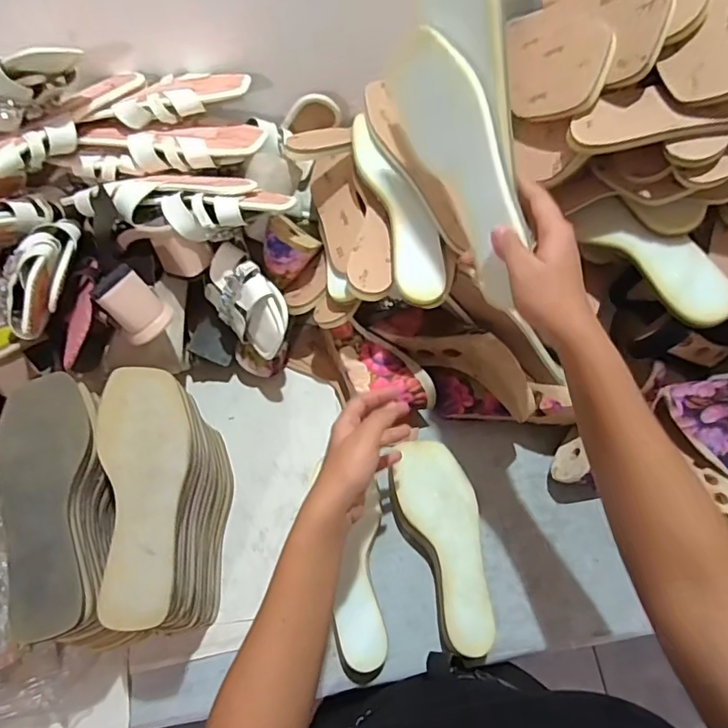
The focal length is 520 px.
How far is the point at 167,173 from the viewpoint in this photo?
629 millimetres

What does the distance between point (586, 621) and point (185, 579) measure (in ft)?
1.423

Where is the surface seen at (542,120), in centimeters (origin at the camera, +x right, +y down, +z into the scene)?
(16.9, -22.1, 54.0)

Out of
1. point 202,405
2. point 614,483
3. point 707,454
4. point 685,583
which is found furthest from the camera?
point 202,405

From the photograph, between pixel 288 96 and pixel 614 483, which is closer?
pixel 614 483

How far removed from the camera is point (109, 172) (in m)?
0.640

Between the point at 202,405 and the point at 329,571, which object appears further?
the point at 202,405

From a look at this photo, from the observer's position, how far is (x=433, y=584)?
1.870 ft

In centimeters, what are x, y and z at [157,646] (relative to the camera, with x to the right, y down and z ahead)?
(-23.0, 31.7, 54.1)

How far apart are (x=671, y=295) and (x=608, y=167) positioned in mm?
135

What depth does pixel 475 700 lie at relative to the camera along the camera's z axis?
1.350 feet

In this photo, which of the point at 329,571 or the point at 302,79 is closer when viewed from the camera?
the point at 329,571

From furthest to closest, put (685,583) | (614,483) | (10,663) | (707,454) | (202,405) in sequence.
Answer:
1. (202,405)
2. (707,454)
3. (10,663)
4. (614,483)
5. (685,583)

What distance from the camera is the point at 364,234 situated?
59.5 cm

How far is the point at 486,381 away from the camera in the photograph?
2.072 feet

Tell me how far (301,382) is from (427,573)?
0.293m

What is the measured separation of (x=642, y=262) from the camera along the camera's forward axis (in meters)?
0.526

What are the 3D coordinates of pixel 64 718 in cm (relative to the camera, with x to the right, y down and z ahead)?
(-31.4, 37.3, 49.8)

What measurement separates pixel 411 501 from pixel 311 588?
0.220 meters

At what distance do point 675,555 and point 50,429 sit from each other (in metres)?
0.527

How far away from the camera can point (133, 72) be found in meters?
0.658

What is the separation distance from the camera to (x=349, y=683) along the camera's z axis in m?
0.513
